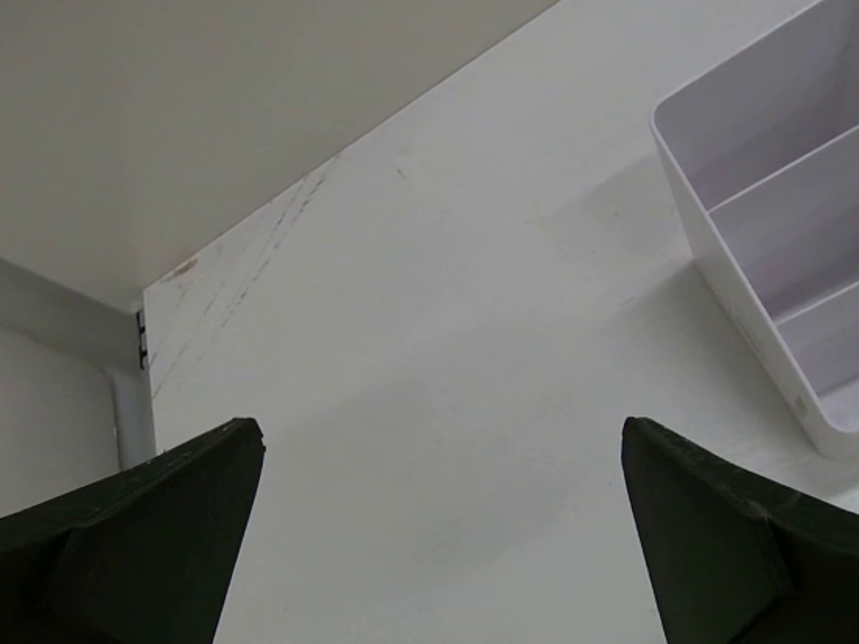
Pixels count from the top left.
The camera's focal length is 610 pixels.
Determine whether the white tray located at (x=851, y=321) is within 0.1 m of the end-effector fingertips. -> Nope.
